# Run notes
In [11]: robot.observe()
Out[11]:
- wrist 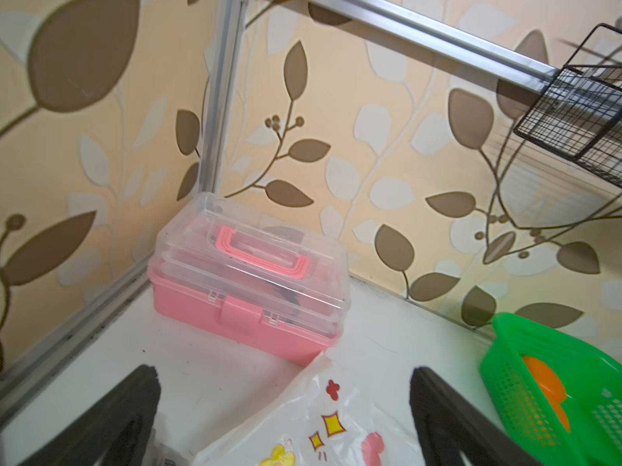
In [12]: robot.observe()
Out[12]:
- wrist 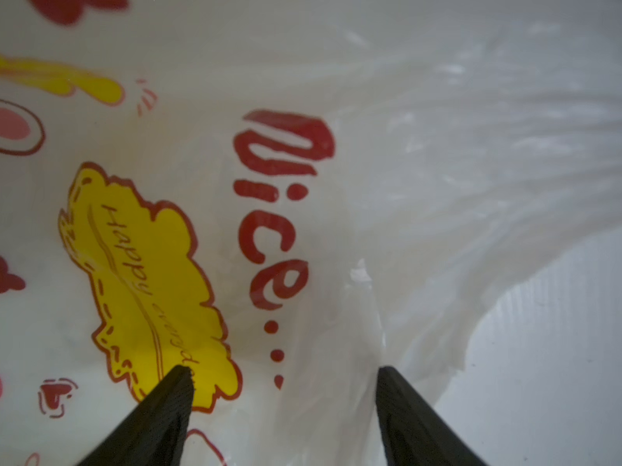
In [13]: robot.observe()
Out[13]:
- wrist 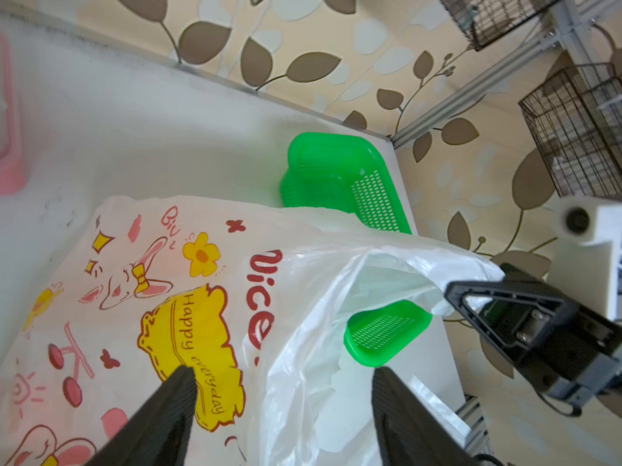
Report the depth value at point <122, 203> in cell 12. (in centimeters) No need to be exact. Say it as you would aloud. Ten centimetres.
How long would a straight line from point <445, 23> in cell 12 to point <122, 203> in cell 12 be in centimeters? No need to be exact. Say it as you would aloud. Fourteen centimetres.
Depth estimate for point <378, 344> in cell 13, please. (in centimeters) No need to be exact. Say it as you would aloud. Forty-four centimetres.
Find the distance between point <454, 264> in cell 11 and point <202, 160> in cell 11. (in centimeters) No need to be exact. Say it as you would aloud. Fifty-six centimetres.
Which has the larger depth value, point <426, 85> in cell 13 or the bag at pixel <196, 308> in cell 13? Point <426, 85> in cell 13.
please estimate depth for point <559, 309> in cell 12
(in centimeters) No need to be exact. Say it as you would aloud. Thirteen centimetres.
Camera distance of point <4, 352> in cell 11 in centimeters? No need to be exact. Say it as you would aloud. Twenty-four centimetres.
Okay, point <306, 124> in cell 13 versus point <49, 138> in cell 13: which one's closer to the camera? Point <49, 138> in cell 13.
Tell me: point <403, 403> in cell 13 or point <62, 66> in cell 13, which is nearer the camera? Point <403, 403> in cell 13.
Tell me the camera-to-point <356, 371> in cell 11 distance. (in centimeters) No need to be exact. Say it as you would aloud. Forty centimetres.
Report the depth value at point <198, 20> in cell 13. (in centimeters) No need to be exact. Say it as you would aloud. Forty centimetres.
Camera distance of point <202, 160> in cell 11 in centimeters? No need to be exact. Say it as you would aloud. Fifty-two centimetres.
